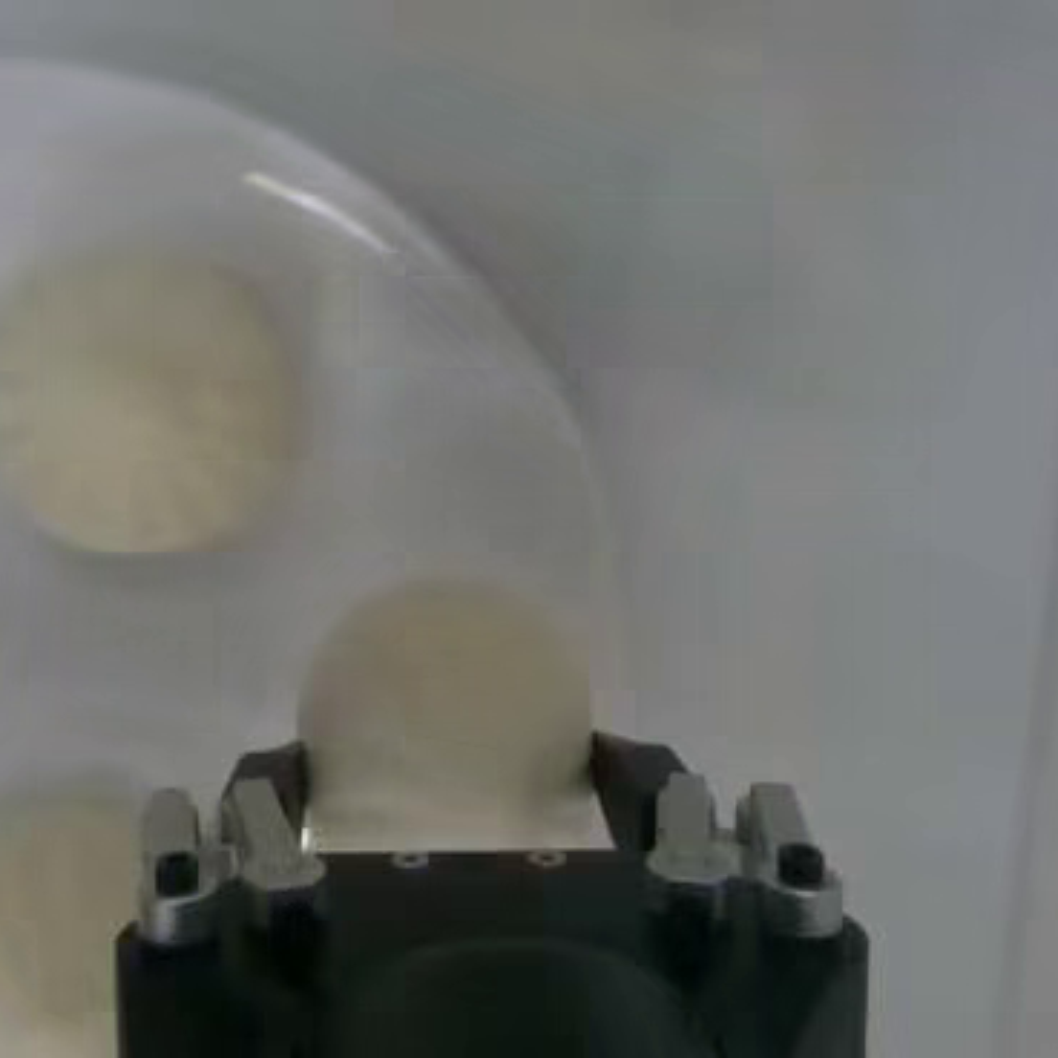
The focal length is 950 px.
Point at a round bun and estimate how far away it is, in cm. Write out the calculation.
Location: (133, 369)
Edge pixels: (138, 257), (138, 550)
Apparent span = 550 - 257 = 293 px
Real span ≈ 7.7 cm
Depth = focal length · real span / apparent span = 950 · 7.7 / 293 = 25.0 cm
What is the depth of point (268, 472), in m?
0.265
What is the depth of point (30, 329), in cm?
24.3
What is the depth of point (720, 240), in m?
0.316
